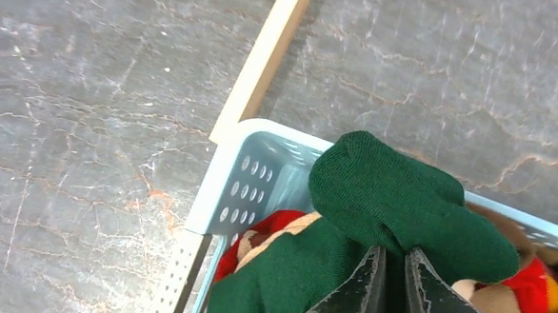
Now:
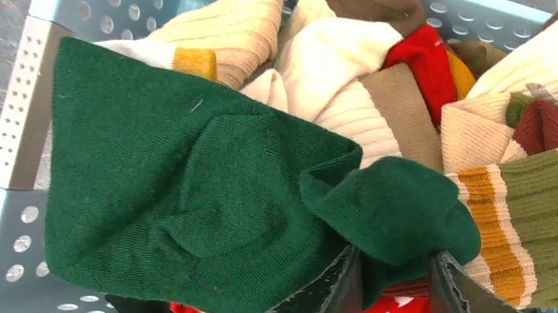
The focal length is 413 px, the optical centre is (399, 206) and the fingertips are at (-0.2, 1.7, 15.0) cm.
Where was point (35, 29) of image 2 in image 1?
[189, 243]
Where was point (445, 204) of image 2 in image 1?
out of view
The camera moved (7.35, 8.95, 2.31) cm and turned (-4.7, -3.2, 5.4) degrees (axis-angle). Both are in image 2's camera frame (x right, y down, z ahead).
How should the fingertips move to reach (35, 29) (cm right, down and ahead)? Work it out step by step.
Same point in image 1: (189, 243)
Lens distortion: small
Corrected for the turn = (189, 243) rotated by (4.7, 3.2, -5.4) degrees = (221, 226)
Disparity in y = 226 − 29 = 197 px
Pixels from centre = 226 − 206 = 20 px
Depth = (focal length × move down − pixels from centre × move ahead) ÷ disparity = (413 × 8.95 − 20 × 2.31) ÷ 197 = (3696.35 − 46.2) ÷ 197 = 3650.15 ÷ 197 = 18.5 cm
Right of the camera ≈ -16.5 cm
Down from the camera ≈ -8.0 cm
From the fingertips = (right, down, depth) − fingertips = (-16.5, -8.0, 18.5) − (-0.2, 1.7, 15.0) = (-16.3, -9.7, 3.5) cm
Is that point where the fingertips would close? no
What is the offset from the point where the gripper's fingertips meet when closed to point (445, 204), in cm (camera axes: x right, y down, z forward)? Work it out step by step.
Same point in image 1: out of view, so can't triangulate
Depth by eye ≈ 15.7 cm
Right of the camera = (x − centre x) × depth ÷ focal length = (445 − 399) × 15.7 ÷ 413 = 1.7 cm
Down from the camera = (y − centre y) × depth ÷ focal length = (204 − 206) × 15.7 ÷ 413 = -0.1 cm
From the fingertips = (right, down, depth) − fingertips = (1.7, -0.1, 15.7) − (-0.2, 1.7, 15.0) = (1.9, -1.8, 0.7) cm
Is that point where the fingertips would close? no
